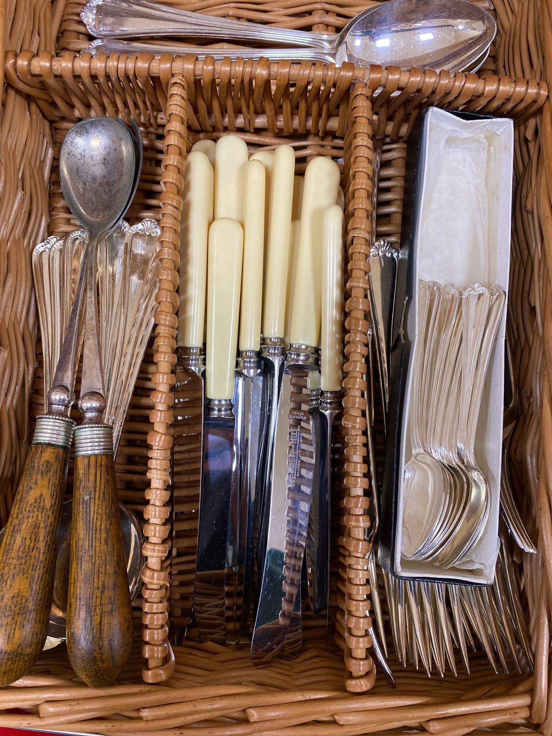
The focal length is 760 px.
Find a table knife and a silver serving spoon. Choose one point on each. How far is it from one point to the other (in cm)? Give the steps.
Table knife: pixel (295, 426), depth ≈ 36.2 cm
Silver serving spoon: pixel (94, 444), depth ≈ 32.2 cm
Offset across the image ≈ 8.7 cm
Depth offset = 36.2 - 32.2 = 4.0 cm
Straight-line distance = √(offset across the image² + depth offset²) = √(8.7² + 4.0²) = 9.6 cm
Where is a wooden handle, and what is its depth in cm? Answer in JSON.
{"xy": [98, 571], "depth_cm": 30.6}
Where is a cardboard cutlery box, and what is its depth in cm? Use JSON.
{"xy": [455, 258], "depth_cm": 39.8}
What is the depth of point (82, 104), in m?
0.413
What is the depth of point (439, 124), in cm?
39.1
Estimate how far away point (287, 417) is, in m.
0.361
